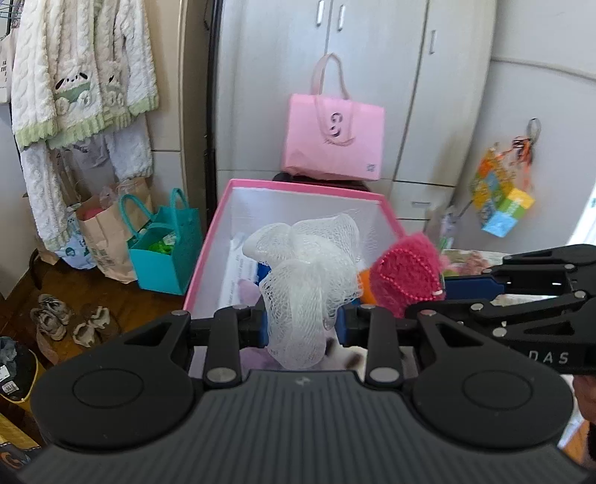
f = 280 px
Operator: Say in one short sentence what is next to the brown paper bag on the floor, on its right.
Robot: A teal bag with handles is next to the brown paper bag.
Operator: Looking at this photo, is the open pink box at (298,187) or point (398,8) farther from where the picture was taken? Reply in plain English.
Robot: It's point (398,8).
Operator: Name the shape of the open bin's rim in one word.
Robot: Rectangular
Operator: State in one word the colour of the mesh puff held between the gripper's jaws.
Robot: White
